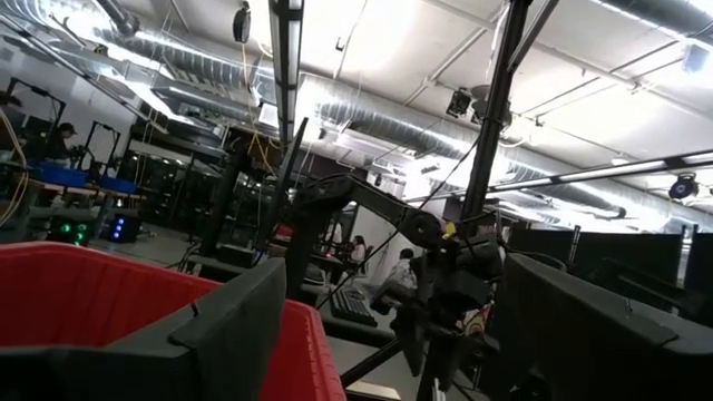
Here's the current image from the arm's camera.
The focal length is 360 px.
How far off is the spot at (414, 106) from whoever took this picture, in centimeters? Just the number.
437.1

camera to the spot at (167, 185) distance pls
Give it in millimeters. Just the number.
5578

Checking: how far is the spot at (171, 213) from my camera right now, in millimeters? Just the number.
5547

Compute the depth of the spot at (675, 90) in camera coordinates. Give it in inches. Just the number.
113.9

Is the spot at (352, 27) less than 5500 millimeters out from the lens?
yes

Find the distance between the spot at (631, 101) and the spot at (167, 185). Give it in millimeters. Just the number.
5940

